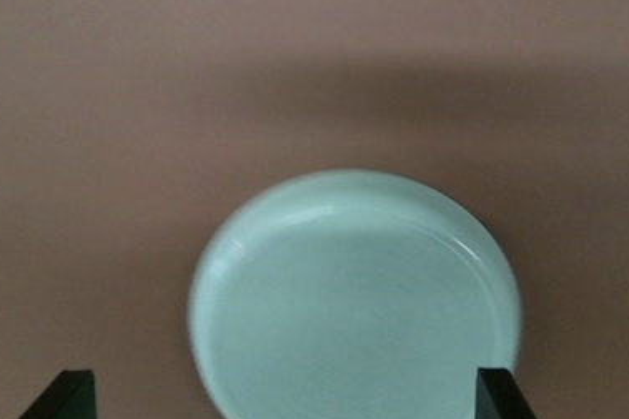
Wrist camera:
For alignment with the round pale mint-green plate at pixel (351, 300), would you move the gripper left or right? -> right
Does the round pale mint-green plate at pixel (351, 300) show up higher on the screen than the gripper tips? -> yes
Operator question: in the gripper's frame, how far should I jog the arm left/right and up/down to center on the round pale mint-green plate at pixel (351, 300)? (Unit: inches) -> right 0.9, then down 1.5
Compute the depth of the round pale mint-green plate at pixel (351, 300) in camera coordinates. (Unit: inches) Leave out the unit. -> 13.5
